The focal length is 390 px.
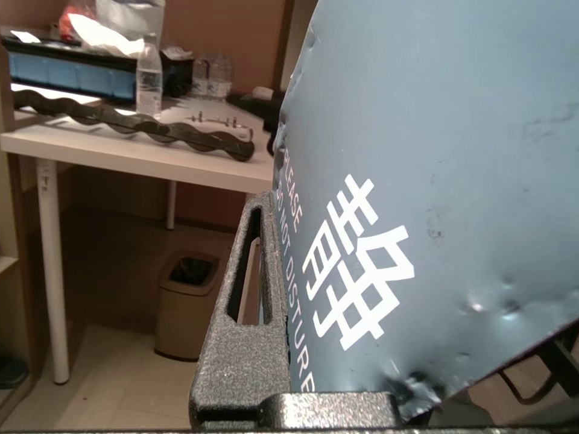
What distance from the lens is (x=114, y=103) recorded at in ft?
3.776

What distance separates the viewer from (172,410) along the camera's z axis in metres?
1.076

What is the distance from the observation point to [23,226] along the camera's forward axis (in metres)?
0.847

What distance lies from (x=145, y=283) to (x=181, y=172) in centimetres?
99.1

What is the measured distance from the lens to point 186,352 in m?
1.239

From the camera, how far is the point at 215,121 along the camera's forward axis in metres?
0.895

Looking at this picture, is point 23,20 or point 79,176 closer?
point 23,20

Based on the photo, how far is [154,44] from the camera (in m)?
0.917

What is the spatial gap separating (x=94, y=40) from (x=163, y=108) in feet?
0.895

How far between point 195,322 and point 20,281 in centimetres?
50.6

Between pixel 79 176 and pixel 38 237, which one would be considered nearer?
pixel 38 237

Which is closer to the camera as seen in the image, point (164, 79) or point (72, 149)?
point (72, 149)

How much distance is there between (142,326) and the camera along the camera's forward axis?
52.95 inches

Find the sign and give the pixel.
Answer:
[457, 181]

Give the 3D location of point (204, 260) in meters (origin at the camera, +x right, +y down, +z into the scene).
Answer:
(-0.290, 0.147, 1.295)

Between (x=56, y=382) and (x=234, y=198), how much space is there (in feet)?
3.997

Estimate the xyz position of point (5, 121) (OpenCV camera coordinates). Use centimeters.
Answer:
(-57.9, -19.5, 74.0)

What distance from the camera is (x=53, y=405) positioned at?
992 mm
